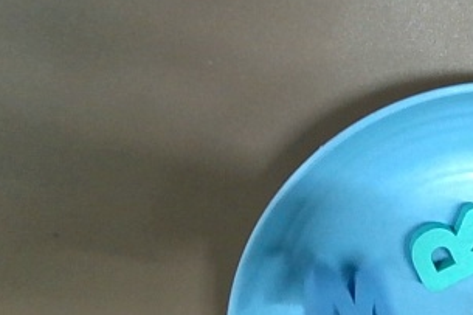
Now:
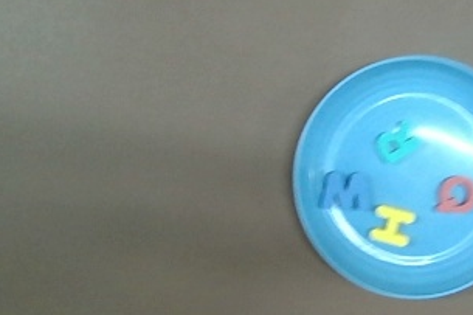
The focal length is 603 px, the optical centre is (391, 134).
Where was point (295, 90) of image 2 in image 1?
[242, 114]
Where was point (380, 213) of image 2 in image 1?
out of view
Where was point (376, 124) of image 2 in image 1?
[416, 205]
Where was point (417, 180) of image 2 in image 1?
out of view
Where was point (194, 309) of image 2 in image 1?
out of view
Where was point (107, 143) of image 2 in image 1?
out of view
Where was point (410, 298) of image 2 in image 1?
out of view
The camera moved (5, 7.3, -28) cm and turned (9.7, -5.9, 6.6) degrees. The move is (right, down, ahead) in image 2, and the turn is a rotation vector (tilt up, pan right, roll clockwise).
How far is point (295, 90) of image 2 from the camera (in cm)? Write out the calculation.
In image 1: (242, 114)
Lens distortion: small
Without the rotation = (242, 114) rotated by (-9.7, 5.9, -6.6) degrees = (310, 229)
Disparity in y = 229 − 90 = 139 px
Pixels from centre = 229 − 134 = 95 px
Depth = (focal length × move down − pixels from centre × move ahead) ÷ disparity = (603 × 7.3 − 95 × (-28)) ÷ 139 = (4401.9 − (-2660)) ÷ 139 = 7061.9 ÷ 139 = 50.8 cm
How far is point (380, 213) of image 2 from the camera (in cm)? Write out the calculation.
In image 1: out of view, so can't triangulate
Estimated depth ≈ 50.5 cm
